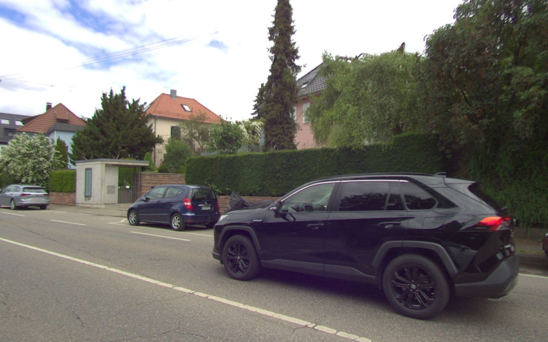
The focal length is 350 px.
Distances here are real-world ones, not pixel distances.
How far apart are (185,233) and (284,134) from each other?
7990 millimetres

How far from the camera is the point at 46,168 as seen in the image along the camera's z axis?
27874mm

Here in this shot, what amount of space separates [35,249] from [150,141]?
25606 mm

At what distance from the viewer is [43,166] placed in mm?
27730

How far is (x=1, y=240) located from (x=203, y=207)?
5.57m

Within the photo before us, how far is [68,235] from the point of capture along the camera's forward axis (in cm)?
1046

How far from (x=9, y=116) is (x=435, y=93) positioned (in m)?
70.4

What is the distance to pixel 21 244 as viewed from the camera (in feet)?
28.7

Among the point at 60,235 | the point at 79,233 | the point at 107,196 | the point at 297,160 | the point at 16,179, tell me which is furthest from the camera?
the point at 16,179

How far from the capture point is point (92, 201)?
73.0ft

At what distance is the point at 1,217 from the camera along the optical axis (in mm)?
17069

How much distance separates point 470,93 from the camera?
33.6 feet

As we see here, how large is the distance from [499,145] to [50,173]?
27.9 m

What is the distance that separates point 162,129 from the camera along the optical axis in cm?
3677

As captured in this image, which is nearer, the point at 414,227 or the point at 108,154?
the point at 414,227

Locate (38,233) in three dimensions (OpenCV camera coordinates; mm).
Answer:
(-7242, 1884, 10761)

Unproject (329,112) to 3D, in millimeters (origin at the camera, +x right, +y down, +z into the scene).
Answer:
(2220, -2279, 13995)

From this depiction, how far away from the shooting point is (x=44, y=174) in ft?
92.7

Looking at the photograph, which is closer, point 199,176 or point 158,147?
point 199,176

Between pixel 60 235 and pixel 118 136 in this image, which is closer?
pixel 60 235

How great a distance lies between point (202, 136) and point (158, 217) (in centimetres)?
2410

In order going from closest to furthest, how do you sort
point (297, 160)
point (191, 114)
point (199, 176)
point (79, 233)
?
1. point (79, 233)
2. point (297, 160)
3. point (199, 176)
4. point (191, 114)

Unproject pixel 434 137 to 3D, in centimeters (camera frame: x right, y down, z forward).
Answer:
(461, -94, 1006)
